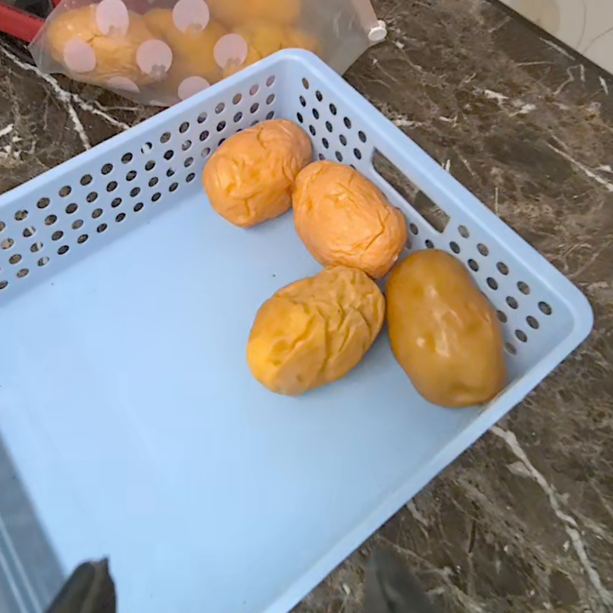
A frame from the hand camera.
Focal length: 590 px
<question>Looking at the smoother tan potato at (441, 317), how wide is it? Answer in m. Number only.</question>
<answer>0.059</answer>
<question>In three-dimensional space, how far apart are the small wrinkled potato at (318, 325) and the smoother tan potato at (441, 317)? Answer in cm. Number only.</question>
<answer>7.0</answer>
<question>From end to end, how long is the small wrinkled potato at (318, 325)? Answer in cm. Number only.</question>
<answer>8.7</answer>
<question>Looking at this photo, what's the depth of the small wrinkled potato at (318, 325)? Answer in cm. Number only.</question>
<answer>33.3</answer>
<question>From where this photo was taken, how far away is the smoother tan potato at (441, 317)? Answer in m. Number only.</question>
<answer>0.334</answer>
